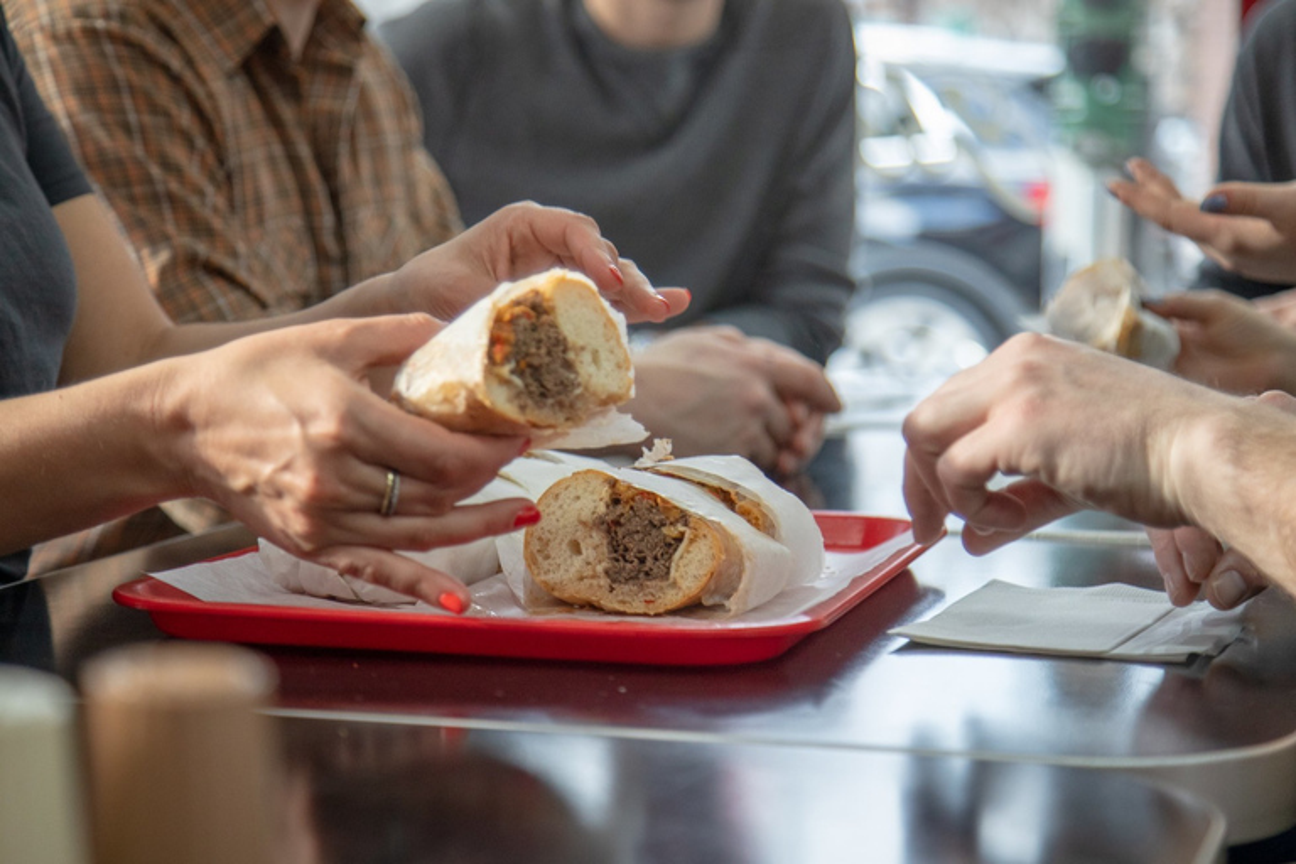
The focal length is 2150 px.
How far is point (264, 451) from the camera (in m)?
0.920
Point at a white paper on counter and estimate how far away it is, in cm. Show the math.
Position in the image: (500, 599)
Edges: (162, 579), (912, 539)
Span in pixels = √((912 − 162)² + (579 − 539)²) = 751 px
Physical span ≈ 37.0 cm
Distance from the camera = focal length × physical span / span in pixels = 2150 × 37.0 / 751 = 105.9 cm
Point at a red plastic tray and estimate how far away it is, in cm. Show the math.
Position in the image: (525, 633)
Edges: (120, 599), (917, 552)
Span in pixels = √((917 − 120)² + (599 − 552)²) = 798 px
Physical span ≈ 35.9 cm
Distance from the camera = focal length × physical span / span in pixels = 2150 × 35.9 / 798 = 96.7 cm
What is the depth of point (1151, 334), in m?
1.484
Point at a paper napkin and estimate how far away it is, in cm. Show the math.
Position in the image: (1080, 625)
Edges: (891, 631), (1239, 628)
Span in pixels = √((1239 − 891)² + (631 − 628)²) = 348 px
Physical span ≈ 16.0 cm
Distance from the camera = focal length × physical span / span in pixels = 2150 × 16.0 / 348 = 98.9 cm
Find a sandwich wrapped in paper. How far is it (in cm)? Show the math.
Position in the image: (648, 545)
Edges: (527, 529), (790, 569)
Span in pixels = √((790 − 527)² + (569 − 529)²) = 266 px
Physical span ≈ 12.7 cm
Distance from the camera = focal length × physical span / span in pixels = 2150 × 12.7 / 266 = 102.7 cm
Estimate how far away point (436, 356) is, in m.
0.941
